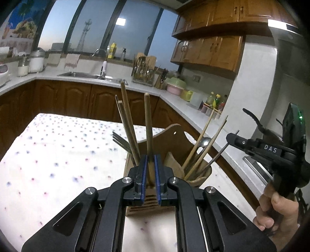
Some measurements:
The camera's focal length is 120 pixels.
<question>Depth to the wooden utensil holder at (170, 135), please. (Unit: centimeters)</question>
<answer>20.0 cm.</answer>
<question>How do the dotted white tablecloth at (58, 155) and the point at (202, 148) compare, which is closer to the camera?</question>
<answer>The dotted white tablecloth at (58, 155).</answer>
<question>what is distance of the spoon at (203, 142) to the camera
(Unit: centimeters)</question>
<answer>22.8 cm.</answer>
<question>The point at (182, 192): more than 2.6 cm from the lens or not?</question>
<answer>Yes.</answer>
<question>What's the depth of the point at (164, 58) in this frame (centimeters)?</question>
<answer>169.6 cm.</answer>
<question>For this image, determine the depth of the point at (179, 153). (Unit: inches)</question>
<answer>8.9 in.</answer>
